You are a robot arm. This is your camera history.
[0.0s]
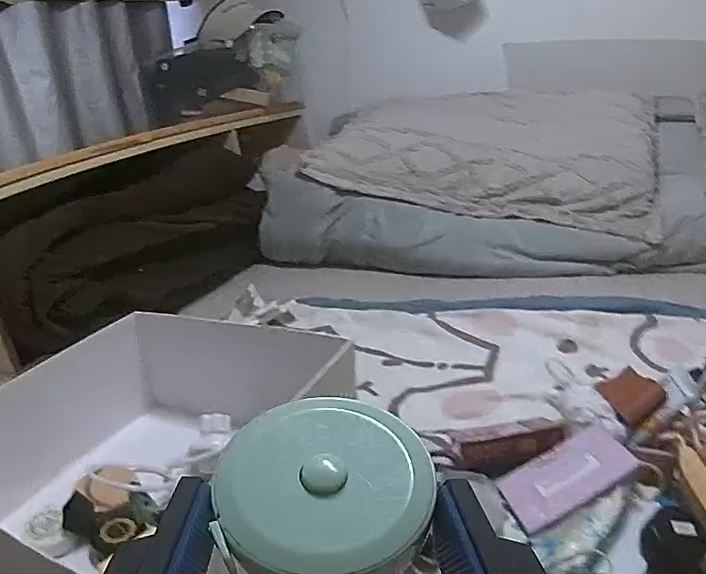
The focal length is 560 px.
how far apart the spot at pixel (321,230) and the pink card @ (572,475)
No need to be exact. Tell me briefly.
About 76 cm.
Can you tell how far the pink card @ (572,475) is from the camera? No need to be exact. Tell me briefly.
Maybe 36 cm.
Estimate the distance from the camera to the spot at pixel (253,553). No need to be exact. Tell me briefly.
Somewhere near 10 cm.
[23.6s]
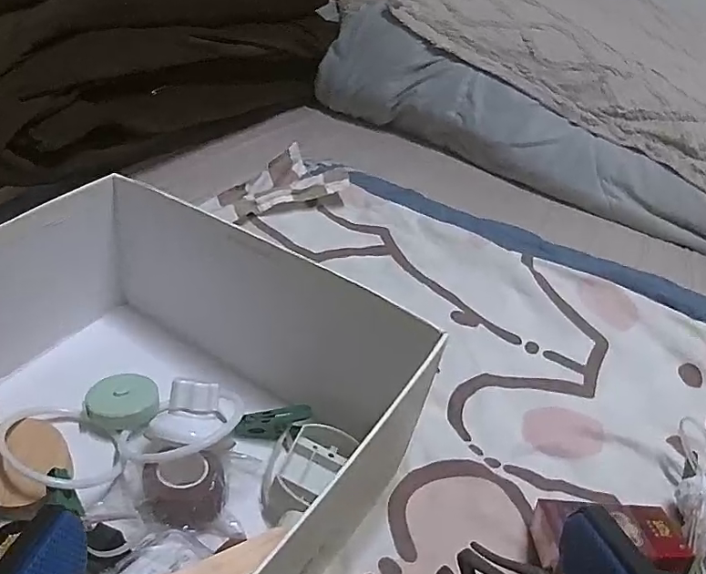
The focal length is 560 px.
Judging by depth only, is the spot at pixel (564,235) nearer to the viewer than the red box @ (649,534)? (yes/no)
no
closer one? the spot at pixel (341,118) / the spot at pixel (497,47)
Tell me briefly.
The closer one is the spot at pixel (497,47).
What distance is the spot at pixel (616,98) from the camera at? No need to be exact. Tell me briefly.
It's roughly 71 cm from the lens.
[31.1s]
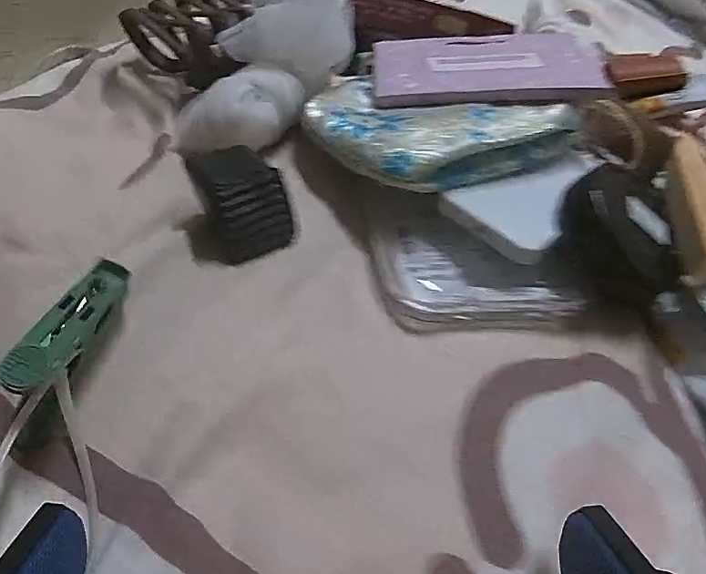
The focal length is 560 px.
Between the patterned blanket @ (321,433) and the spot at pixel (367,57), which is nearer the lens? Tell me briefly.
The patterned blanket @ (321,433) sits closer.
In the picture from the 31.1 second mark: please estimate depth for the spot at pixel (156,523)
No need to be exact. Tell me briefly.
Maybe 11 cm.
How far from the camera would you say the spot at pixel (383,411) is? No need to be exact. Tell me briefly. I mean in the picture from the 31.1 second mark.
Looks like 14 cm.
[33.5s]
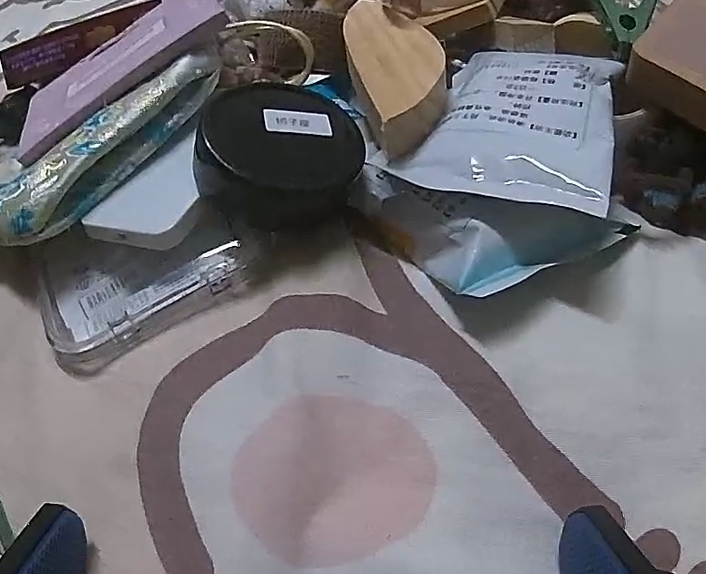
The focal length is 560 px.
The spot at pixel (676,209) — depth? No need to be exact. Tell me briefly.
Somewhere near 16 cm.
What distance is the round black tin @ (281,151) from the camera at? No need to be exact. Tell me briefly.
Roughly 15 cm from the viewpoint.
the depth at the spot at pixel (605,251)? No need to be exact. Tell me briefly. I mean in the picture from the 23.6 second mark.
Around 63 cm.
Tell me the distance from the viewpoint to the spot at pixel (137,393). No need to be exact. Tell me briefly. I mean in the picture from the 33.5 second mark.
That's 13 cm.
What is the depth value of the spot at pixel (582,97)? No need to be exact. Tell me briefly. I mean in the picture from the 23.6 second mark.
It's 72 cm away.
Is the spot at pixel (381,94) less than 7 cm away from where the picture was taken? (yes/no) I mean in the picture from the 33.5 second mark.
no
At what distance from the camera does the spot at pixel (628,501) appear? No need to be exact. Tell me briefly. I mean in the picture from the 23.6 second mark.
32 cm, roughly.
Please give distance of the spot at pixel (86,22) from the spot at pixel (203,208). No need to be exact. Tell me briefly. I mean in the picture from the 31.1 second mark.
Around 18 cm.
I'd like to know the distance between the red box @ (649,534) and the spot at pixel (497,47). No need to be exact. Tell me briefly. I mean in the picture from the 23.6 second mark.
About 69 cm apart.
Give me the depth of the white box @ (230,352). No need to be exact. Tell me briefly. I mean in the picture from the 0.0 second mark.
It's roughly 54 cm from the lens.
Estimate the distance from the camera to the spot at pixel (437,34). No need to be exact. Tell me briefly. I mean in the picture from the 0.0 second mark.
About 130 cm from the camera.
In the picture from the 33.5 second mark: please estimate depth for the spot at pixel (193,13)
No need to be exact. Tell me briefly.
It's about 19 cm away.
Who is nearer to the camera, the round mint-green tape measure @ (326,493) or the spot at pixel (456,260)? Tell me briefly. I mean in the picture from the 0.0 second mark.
The round mint-green tape measure @ (326,493) is closer.
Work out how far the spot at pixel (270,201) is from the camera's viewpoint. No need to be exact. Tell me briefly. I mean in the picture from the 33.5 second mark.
It's about 15 cm away.
